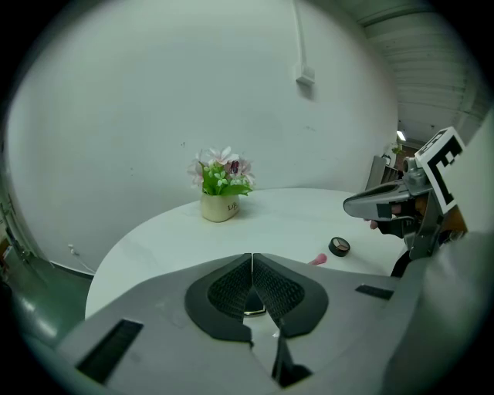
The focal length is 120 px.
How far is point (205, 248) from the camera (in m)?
0.234
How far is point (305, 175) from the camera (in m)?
0.596
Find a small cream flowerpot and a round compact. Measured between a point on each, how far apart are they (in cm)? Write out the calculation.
Small cream flowerpot: pixel (217, 209), depth ≈ 30.4 cm
Round compact: pixel (338, 246), depth ≈ 21.2 cm
Gap across the image ≈ 29.5 cm
Depth gap = 30.4 − 21.2 = 9.2 cm
Total distance = √(gap across the image² + depth gap²) = √(29.5² + 9.2²) = 30.9 cm
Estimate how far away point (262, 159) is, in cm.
49.7
